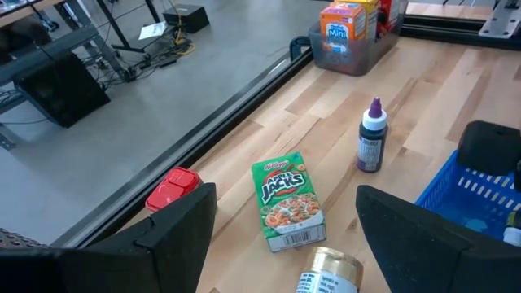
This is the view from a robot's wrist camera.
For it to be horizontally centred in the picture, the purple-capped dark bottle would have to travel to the left.
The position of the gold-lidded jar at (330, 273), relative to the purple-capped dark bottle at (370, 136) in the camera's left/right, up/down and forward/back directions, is 71 mm left, 136 mm down and 81 mm back.
